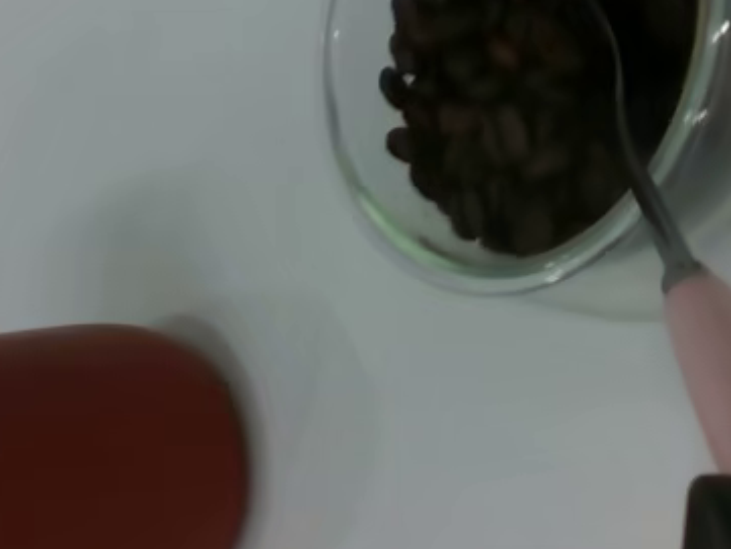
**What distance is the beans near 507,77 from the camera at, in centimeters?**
21

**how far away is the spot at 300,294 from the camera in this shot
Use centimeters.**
36

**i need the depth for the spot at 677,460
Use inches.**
10

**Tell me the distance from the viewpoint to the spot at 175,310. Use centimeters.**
40

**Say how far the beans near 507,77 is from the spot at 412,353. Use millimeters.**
126

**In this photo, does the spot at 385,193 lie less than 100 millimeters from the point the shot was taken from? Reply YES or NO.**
NO

